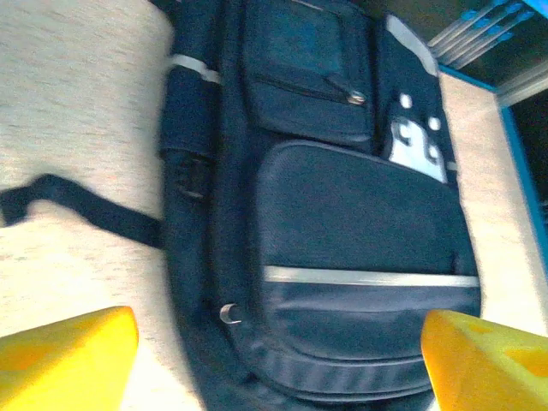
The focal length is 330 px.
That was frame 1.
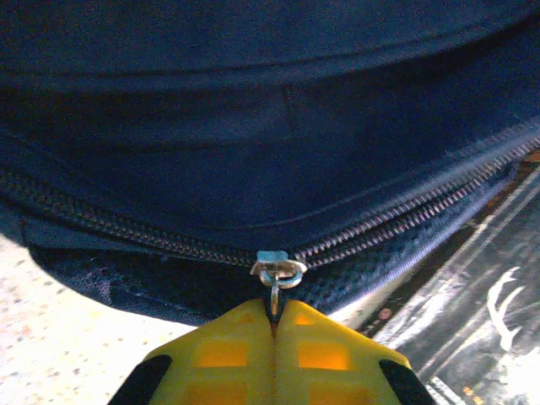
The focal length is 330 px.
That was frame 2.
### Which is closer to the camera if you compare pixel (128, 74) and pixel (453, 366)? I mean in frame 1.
Pretty sure it's pixel (453, 366).

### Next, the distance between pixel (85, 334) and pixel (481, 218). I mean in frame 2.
That's roughly 19.4 centimeters.

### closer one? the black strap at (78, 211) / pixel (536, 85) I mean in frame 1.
The black strap at (78, 211) is closest.

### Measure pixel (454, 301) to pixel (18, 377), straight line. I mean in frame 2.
It comes to 20.6 centimeters.

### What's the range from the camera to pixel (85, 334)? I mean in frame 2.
14.5 centimeters from the camera.

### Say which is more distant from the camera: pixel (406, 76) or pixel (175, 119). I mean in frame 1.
The more distant is pixel (406, 76).

